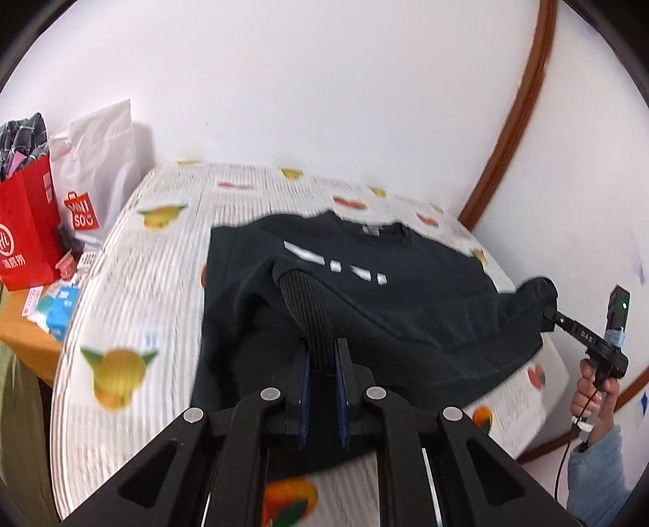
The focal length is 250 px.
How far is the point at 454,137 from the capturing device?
582 millimetres

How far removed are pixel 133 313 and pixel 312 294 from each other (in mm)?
201

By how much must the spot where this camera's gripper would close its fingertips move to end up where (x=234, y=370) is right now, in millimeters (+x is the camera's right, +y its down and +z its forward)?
(-65, 33, 42)

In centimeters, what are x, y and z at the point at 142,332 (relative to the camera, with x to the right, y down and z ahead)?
(-17.1, 5.0, 19.1)

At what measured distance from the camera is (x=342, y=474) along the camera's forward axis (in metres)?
0.16

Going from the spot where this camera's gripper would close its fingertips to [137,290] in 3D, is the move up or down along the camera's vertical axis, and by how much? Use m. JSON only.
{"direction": "up", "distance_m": 0.024}

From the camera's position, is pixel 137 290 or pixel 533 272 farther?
pixel 533 272

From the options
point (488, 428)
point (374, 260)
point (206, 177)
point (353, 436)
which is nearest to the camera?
point (353, 436)

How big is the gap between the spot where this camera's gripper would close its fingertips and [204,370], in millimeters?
106

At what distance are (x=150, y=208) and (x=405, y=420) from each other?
0.41m

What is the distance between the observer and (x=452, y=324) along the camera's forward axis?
0.871 ft

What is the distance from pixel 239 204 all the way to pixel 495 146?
2.809 ft

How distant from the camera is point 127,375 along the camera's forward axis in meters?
0.15

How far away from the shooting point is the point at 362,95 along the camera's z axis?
0.46 m

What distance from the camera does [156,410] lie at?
148 millimetres

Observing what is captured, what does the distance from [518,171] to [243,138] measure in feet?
2.80

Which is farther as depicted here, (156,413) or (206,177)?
(206,177)

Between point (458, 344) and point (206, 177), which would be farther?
point (206, 177)

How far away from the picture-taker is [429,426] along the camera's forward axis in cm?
6.4

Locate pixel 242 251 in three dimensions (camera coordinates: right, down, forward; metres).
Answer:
(-0.089, -0.033, 0.274)

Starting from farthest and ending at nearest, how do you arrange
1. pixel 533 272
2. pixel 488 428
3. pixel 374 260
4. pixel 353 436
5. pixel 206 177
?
1. pixel 533 272
2. pixel 206 177
3. pixel 374 260
4. pixel 488 428
5. pixel 353 436

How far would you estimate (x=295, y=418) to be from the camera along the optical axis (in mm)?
69

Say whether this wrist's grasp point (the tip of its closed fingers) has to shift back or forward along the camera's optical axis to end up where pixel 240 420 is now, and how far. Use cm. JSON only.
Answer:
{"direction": "back", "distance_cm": 6.8}

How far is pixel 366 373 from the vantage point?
89 mm

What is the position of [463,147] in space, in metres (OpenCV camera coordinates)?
(0.458, -0.425, 0.613)

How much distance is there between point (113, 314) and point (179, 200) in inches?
8.85

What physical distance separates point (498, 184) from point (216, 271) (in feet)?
2.99
